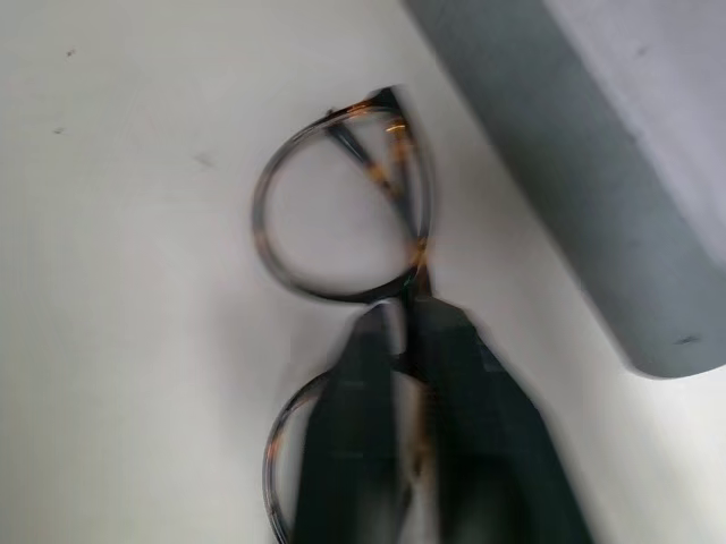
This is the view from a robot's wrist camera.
distance from camera to the spot at pixel column 326, row 194 (cm) = 12.1
the spot at pixel column 580, row 329/the spot at pixel column 277, row 511 closer to camera = spot at pixel column 277, row 511
the spot at pixel column 397, row 62 distance to camera (cm) = 13.3
range to the spot at pixel column 168, row 385 (cm) = 10.5
measured depth of the spot at pixel column 369, row 143 (cm) = 12.5
viewer distance to the spot at pixel column 659, row 465 (cm) = 12.4
